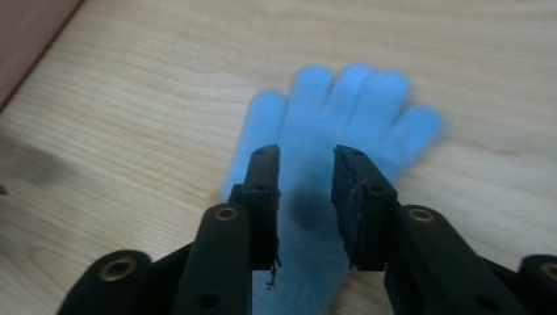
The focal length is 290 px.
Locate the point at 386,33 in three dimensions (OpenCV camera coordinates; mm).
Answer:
(61, -69, 158)

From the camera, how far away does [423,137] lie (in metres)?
0.110

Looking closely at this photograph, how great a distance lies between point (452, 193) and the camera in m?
0.124

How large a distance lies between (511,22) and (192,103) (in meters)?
0.176

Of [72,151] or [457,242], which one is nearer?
[457,242]

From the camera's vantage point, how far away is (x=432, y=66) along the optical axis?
0.146 meters

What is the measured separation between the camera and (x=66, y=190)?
0.523 feet

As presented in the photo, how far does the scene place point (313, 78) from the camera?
14.1 cm

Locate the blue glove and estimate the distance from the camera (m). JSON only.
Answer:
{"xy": [342, 125], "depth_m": 0.121}

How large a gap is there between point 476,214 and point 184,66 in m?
0.172

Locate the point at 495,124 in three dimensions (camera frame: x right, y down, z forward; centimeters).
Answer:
(10.1, -1.5, 13.1)

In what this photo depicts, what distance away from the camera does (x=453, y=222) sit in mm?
120

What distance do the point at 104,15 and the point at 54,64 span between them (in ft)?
0.164

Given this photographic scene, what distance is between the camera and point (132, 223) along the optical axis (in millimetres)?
145

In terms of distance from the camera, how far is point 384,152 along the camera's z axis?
0.358 feet

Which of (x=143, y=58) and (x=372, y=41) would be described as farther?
(x=143, y=58)

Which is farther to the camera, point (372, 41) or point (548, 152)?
point (372, 41)

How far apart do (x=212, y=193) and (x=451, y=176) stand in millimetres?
112
